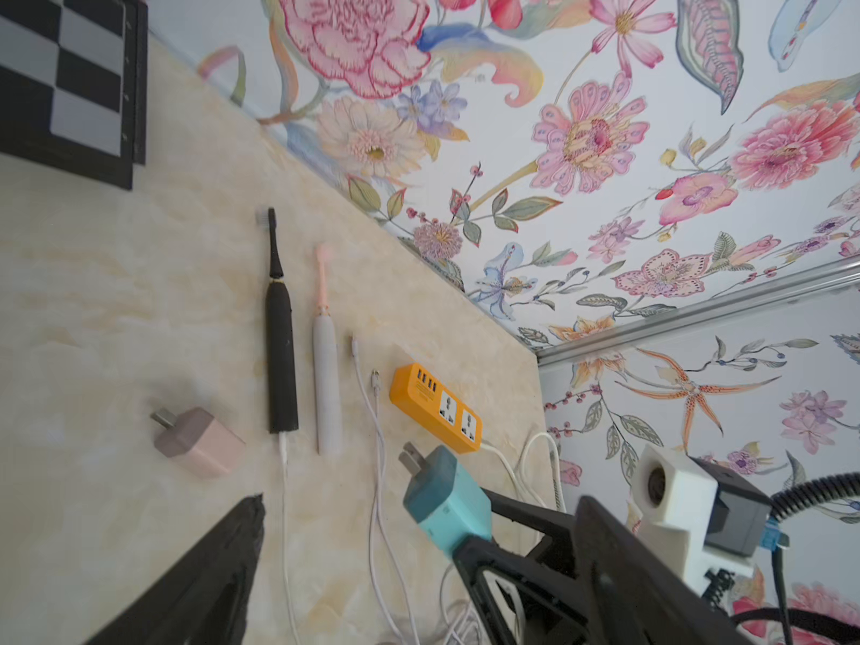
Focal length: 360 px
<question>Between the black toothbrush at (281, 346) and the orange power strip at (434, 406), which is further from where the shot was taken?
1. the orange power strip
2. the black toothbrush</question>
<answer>1. the orange power strip</answer>
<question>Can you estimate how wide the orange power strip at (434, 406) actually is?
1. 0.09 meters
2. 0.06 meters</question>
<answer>2. 0.06 meters</answer>
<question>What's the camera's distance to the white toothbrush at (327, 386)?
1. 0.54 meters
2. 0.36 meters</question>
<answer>2. 0.36 meters</answer>
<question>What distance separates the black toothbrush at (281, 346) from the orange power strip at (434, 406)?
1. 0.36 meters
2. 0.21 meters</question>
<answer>2. 0.21 meters</answer>
